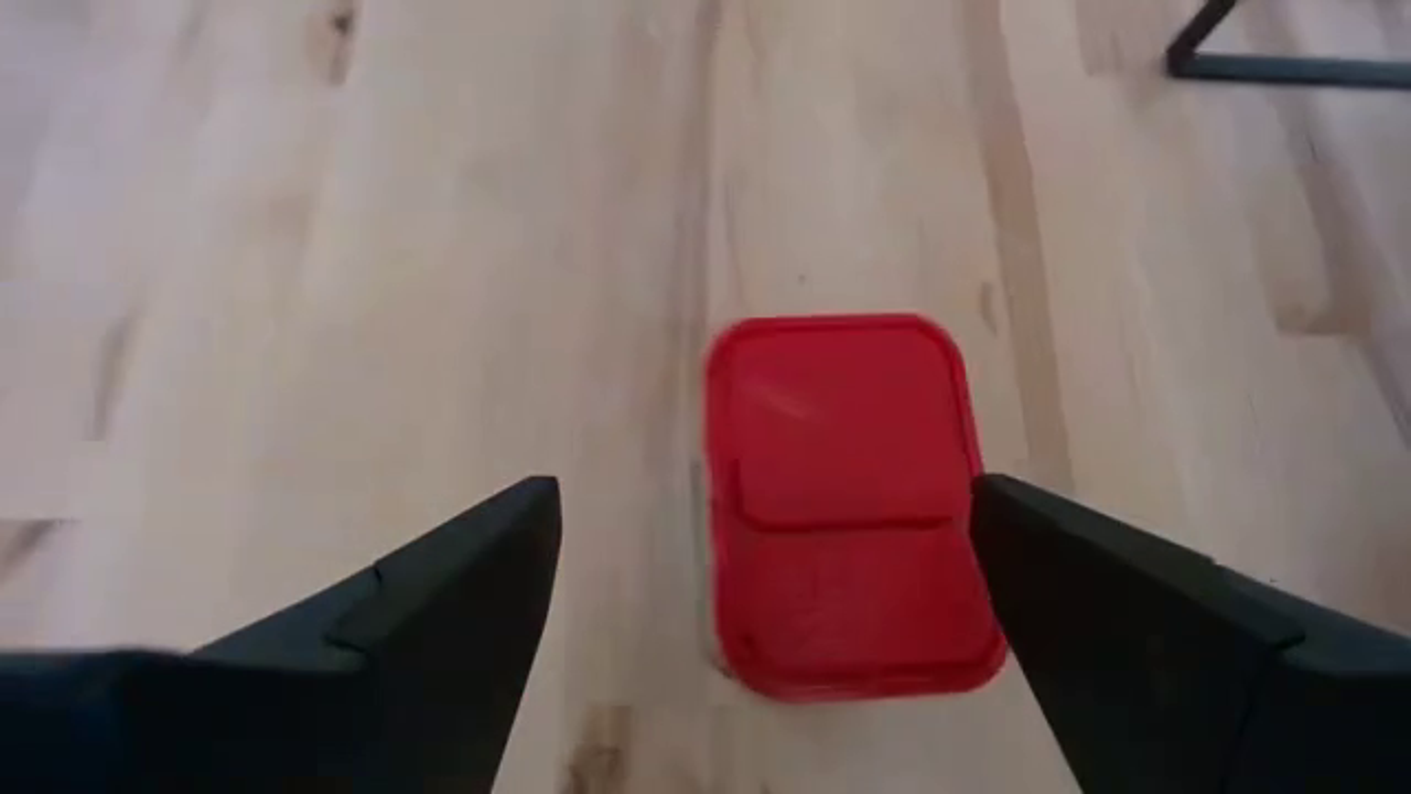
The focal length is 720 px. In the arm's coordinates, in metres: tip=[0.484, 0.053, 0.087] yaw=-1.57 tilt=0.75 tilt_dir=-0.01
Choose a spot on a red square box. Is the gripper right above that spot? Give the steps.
Red square box: pixel (845, 497)
Where the gripper would land: (769, 521)
Error right in the image ≈ 0.012 m
Error up in the image ≈ 0.004 m
Image right, in the arm's axes = (cos(yaw), sin(yaw)) = (cos(-1.57), sin(-1.57)) = (0.001, -1.000)
Image up, in the arm's axes = (-sin(yaw), cos(yaw)) = (1.000, 0.001)
Move = error right × image right + error up × image up = 0.012 × (0.001, -1.000) + 0.004 × (1.000, 0.001) = (0.004, -0.012) m
New position = tip + move = (0.484, 0.053) + (0.004, -0.012) = (0.488, 0.041) m
Length of the move = √(0.004² + (-0.012)²) = 0.013 m
Lined up (within 0.02 m)? 0.013 < 0.02, so yes
